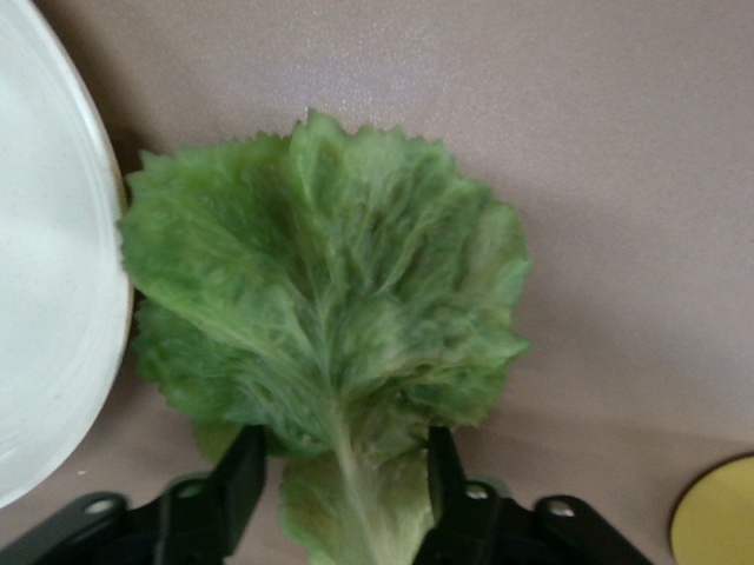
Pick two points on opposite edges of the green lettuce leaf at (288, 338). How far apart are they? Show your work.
Physical size ≈ 11.3 cm
Edge pixels: (136, 338), (522, 338)
Size in the image = 522 − 136 = 386 px
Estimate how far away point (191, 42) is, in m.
0.130
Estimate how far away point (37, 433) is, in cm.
14.6
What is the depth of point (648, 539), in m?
0.171
